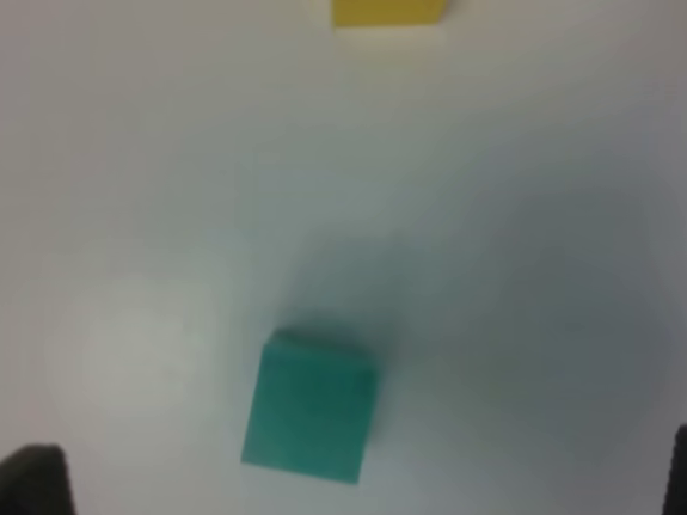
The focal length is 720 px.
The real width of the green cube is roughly 40 mm.
